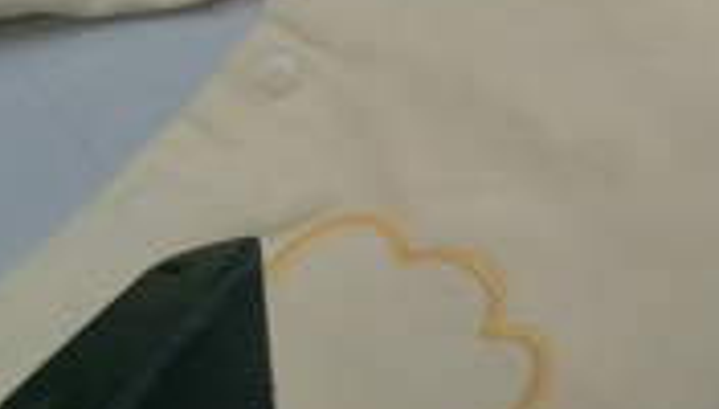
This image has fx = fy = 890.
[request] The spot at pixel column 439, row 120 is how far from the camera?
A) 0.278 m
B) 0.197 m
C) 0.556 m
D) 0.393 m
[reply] B)
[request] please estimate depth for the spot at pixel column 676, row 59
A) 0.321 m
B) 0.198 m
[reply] B)
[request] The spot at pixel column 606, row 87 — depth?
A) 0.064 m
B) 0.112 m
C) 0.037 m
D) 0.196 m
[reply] D)
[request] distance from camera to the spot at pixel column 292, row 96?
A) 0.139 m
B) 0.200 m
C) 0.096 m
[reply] B)
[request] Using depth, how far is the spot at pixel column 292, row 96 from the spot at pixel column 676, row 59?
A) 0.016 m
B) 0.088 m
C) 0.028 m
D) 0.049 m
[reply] B)
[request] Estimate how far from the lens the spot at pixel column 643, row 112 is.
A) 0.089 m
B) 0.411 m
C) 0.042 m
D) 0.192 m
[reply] D)
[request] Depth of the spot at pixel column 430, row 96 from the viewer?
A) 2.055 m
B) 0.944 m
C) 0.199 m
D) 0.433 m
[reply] C)
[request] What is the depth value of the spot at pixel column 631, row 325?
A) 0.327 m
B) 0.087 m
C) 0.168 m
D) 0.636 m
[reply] C)
